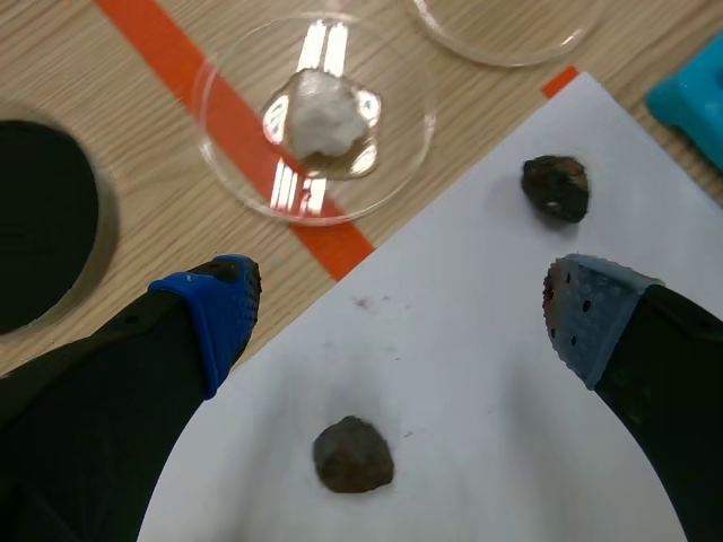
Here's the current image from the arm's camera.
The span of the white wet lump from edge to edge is 1 inch.
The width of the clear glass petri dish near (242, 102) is 4 inches.
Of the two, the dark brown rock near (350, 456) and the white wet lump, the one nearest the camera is the dark brown rock.
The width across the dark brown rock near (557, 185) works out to 1 inch.
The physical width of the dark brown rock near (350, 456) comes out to 1 inch.
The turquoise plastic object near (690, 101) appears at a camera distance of 7 inches.
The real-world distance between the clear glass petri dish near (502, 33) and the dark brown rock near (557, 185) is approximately 3 inches.
